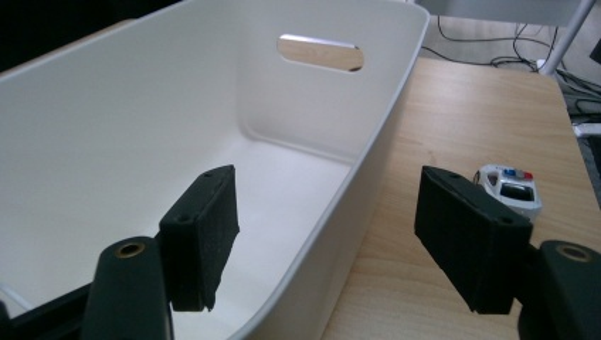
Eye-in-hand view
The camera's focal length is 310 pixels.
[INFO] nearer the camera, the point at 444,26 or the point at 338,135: point at 338,135
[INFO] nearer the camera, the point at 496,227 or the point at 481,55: point at 496,227
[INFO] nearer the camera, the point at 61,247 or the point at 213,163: point at 61,247
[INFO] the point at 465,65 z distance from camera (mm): 457
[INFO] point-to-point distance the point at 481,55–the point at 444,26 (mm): 484
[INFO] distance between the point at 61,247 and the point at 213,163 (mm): 142
